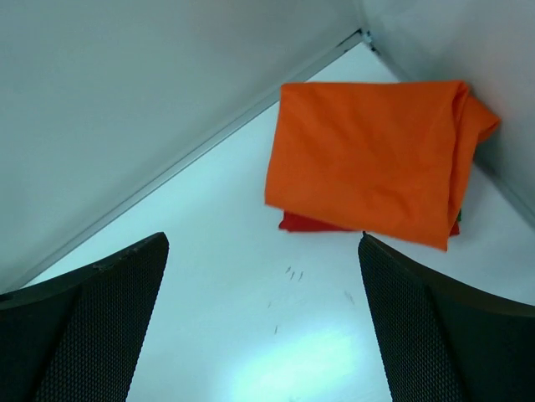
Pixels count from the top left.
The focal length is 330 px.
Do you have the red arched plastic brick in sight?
No
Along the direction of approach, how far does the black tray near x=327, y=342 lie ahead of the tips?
I don't see a black tray.
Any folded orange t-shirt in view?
Yes
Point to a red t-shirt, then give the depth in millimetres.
x=305, y=223, 475 mm
